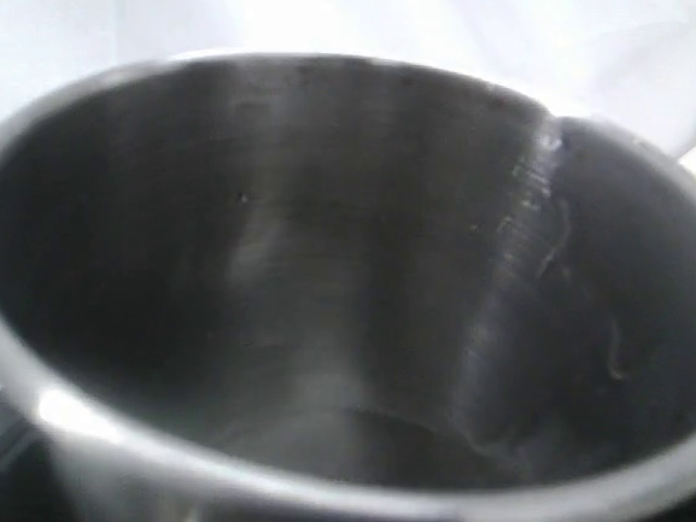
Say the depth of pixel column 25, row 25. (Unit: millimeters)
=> around 286 mm
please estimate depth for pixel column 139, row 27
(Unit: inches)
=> around 12.2 in
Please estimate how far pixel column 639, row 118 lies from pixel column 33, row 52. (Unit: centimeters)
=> around 46.5 cm
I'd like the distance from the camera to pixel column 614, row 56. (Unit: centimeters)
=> around 48.2 cm
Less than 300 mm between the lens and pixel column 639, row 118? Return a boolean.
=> false
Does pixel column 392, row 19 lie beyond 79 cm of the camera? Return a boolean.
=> false
